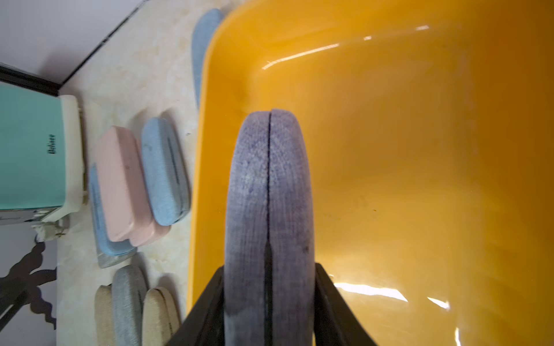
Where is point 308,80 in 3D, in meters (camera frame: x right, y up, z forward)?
(0.042, 0.092, 0.218)

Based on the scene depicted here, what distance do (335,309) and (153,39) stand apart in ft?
1.61

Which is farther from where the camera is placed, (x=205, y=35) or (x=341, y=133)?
(x=205, y=35)

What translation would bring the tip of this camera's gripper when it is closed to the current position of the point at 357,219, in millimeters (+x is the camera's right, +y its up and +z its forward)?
(83, 5, 93)

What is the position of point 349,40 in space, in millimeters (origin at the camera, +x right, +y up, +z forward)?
(81, 123, 200)

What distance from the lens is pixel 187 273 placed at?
0.29 metres

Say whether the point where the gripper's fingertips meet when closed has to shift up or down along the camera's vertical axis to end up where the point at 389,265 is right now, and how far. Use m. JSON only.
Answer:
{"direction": "down", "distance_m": 0.031}

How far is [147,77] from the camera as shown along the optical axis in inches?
14.94

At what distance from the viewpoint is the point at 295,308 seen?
0.233ft

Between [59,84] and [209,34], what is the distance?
69.0 centimetres

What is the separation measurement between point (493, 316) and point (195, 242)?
24.7cm

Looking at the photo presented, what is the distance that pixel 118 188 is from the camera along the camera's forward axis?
28.6 centimetres

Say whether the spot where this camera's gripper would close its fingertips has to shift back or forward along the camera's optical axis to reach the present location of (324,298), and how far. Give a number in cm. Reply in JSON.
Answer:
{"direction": "back", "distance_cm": 1.9}

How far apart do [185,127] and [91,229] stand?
1.159ft

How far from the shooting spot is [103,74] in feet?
1.54

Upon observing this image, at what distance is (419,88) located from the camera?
0.17m

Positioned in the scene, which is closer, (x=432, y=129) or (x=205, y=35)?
(x=432, y=129)

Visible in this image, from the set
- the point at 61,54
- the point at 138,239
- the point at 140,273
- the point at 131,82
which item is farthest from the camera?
the point at 61,54

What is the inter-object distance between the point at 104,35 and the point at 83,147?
272 millimetres

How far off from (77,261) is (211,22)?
0.58 m

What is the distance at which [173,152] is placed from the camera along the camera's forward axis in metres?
0.30

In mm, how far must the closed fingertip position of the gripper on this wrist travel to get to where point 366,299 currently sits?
137

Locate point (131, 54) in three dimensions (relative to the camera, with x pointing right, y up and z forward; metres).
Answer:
(-0.301, 0.229, 0.417)

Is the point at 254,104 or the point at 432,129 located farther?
the point at 254,104

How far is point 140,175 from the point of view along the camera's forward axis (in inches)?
11.60

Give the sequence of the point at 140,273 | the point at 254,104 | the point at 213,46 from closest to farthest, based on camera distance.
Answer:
the point at 213,46 → the point at 254,104 → the point at 140,273

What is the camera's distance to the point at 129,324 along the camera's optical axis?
0.973 ft
